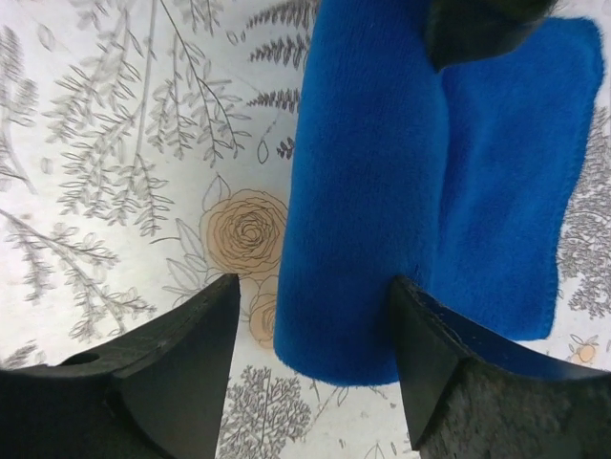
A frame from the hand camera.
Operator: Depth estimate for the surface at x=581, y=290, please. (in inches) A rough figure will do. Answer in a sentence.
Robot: The distance between the lens and the surface at x=581, y=290 is 8 inches.
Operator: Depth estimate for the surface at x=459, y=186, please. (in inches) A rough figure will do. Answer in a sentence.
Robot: The distance between the lens and the surface at x=459, y=186 is 7 inches.
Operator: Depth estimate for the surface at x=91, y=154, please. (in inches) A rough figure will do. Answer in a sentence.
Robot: The distance between the lens and the surface at x=91, y=154 is 6 inches.
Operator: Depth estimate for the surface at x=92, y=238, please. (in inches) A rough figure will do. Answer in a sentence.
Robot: The distance between the lens and the surface at x=92, y=238 is 7 inches.
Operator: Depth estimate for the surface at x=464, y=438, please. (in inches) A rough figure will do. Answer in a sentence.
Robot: The distance between the lens and the surface at x=464, y=438 is 3 inches.
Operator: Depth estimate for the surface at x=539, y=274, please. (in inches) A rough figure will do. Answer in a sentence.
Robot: The distance between the lens and the surface at x=539, y=274 is 8 inches.
